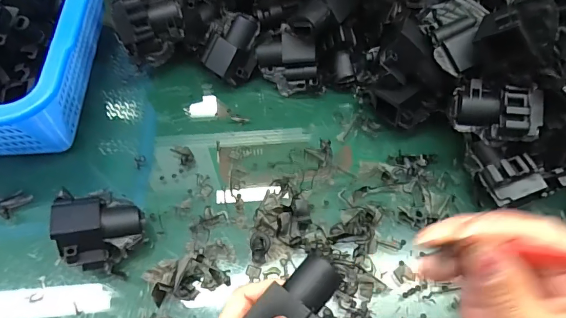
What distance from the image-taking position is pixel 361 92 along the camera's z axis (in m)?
0.440

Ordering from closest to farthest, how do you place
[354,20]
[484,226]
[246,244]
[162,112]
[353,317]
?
[484,226] < [353,317] < [246,244] < [354,20] < [162,112]

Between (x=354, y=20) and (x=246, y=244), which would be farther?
(x=354, y=20)

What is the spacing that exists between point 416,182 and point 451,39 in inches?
5.54

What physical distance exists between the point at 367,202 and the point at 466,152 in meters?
0.118

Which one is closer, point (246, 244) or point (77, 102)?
point (246, 244)

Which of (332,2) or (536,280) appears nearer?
(536,280)

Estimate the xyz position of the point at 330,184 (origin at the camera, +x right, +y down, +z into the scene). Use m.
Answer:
(0.049, 0.026, 0.403)

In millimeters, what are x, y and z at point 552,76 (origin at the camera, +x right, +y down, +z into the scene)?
(228, -70, 332)

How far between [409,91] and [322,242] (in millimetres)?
177

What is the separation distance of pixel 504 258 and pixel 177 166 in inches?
12.74

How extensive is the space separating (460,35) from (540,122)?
10.4 cm

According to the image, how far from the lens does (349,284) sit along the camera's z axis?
0.352 meters

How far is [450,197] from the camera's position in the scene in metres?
0.393

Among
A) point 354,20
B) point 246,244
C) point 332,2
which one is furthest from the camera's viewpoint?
point 354,20

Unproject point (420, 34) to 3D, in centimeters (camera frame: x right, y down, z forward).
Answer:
(13.4, -12.1, 38.3)

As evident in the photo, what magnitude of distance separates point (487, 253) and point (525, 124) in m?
0.213

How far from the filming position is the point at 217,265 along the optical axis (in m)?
0.361

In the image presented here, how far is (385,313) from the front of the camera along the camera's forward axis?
0.340m

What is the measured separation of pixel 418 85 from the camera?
0.395m

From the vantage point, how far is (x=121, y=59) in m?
0.556

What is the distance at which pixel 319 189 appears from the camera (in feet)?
1.312

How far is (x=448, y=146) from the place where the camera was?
426 mm
